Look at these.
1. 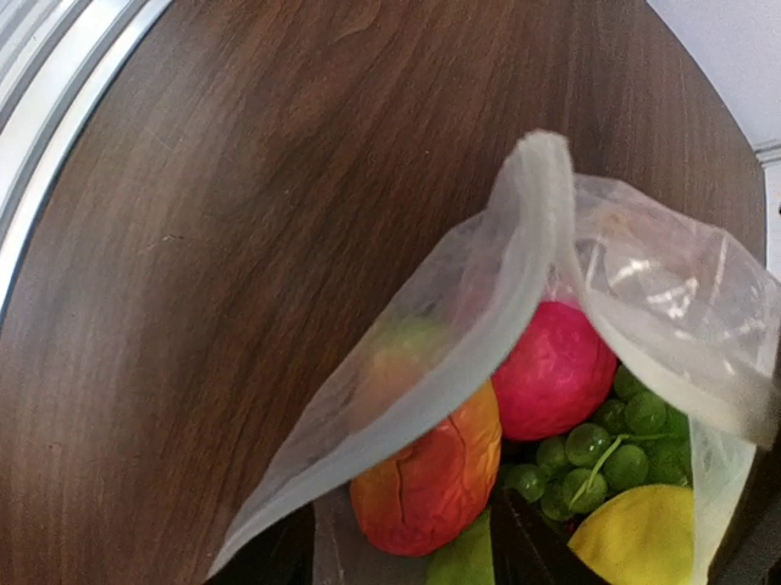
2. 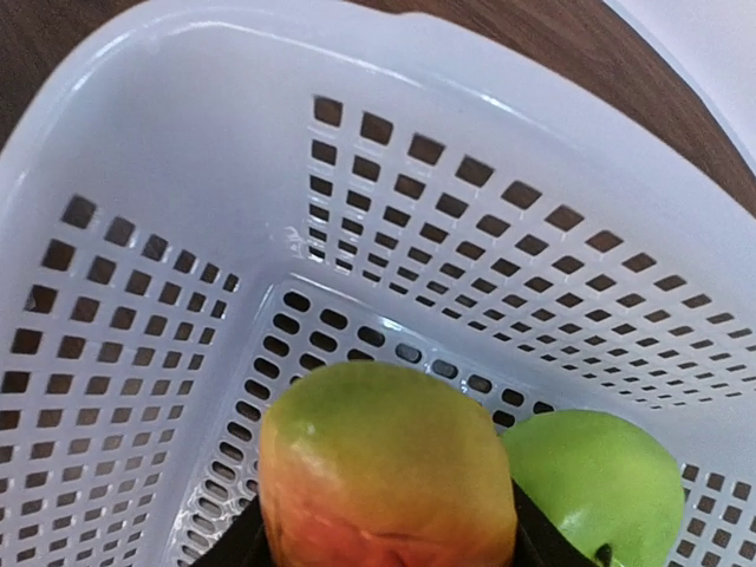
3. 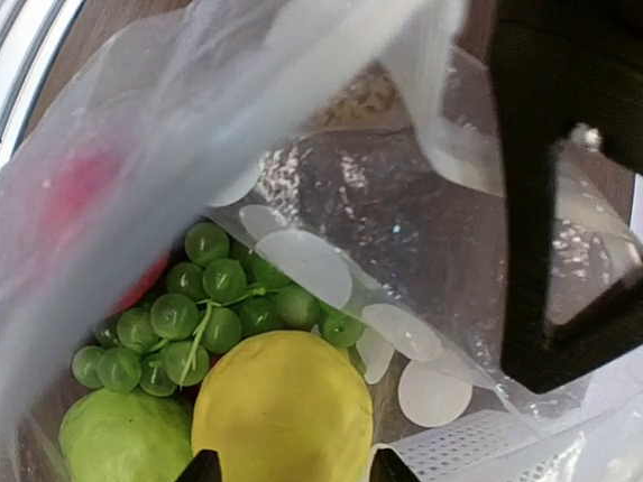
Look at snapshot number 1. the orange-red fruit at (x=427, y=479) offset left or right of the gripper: right: 0.9 cm
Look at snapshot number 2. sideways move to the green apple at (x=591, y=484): right: 5.5 cm
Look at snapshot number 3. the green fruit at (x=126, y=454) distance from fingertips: 7.4 cm
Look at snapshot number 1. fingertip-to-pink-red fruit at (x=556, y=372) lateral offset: right: 5.9 cm
